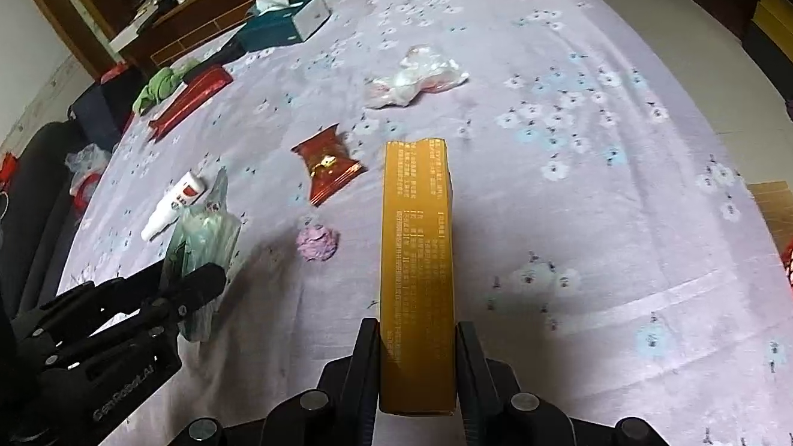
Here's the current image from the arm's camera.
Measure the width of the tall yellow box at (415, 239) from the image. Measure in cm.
roughly 2.4 centimeters
